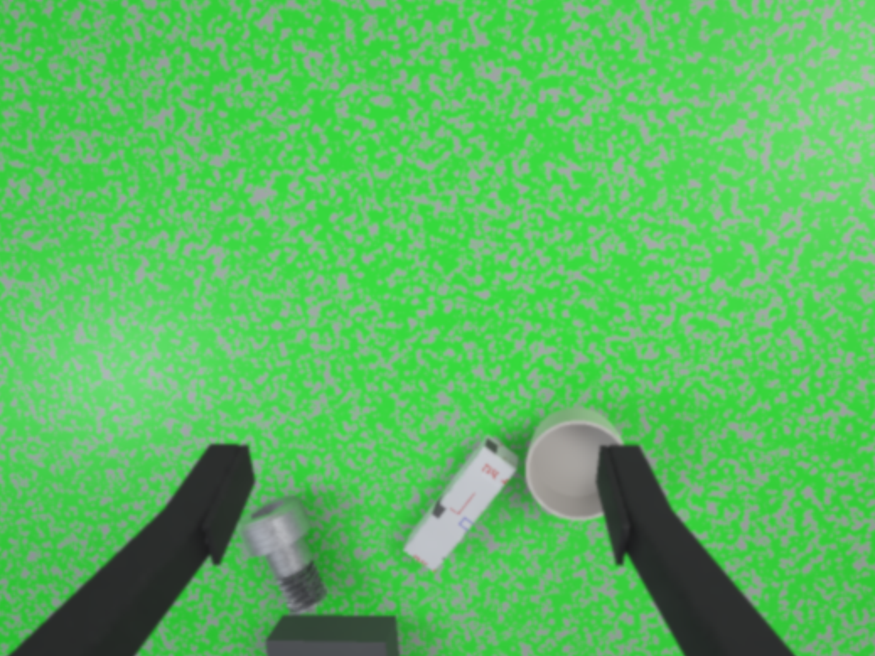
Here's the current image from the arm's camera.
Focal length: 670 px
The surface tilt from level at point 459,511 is 0°.
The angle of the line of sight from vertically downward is 13°.
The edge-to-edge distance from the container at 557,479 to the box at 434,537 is 0.005 m.
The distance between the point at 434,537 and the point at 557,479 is 0.062 m.
